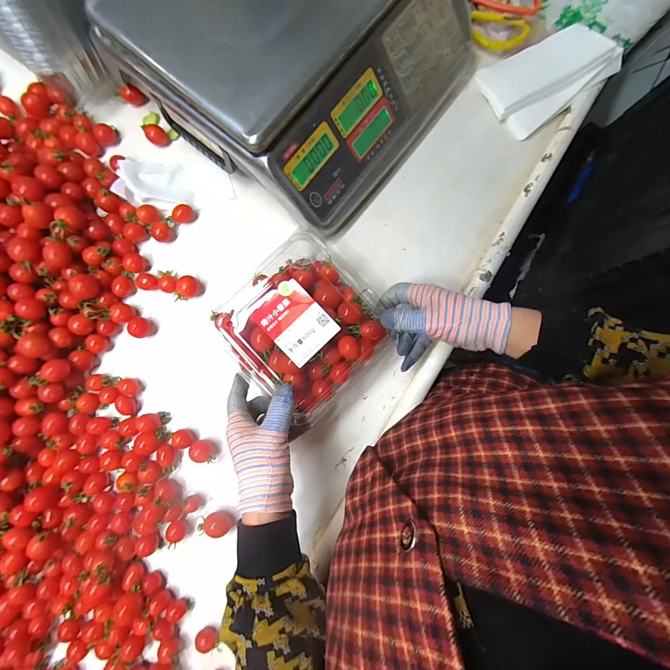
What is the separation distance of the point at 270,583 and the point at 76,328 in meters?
0.345

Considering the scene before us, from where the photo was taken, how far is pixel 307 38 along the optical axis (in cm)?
33.4

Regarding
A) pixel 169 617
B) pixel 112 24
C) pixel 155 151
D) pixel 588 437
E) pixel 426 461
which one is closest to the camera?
pixel 588 437

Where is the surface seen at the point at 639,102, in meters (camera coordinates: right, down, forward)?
(0.496, -0.379, 0.527)

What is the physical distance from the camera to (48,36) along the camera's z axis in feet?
1.104

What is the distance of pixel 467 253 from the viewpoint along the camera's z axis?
445 millimetres

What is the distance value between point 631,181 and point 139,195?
625mm

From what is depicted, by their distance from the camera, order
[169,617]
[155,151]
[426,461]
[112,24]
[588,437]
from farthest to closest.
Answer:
1. [155,151]
2. [169,617]
3. [112,24]
4. [426,461]
5. [588,437]

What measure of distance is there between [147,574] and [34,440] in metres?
0.206

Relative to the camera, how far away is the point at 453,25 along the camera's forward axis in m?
0.396

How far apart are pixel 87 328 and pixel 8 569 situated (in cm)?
27.8

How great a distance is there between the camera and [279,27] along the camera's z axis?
0.337 m

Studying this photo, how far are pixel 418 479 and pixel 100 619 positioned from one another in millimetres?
421

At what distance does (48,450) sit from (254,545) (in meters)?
0.285

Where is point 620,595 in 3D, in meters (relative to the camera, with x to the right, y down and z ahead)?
(0.119, 0.108, 0.135)

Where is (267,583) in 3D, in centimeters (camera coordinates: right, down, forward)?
(-5.5, 20.4, 26.5)

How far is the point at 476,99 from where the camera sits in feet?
1.492

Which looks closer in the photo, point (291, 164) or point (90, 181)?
point (291, 164)

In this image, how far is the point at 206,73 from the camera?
1.043ft

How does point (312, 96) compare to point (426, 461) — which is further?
point (312, 96)

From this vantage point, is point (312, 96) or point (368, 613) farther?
point (312, 96)

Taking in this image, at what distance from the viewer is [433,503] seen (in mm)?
208

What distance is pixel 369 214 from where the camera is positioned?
439mm
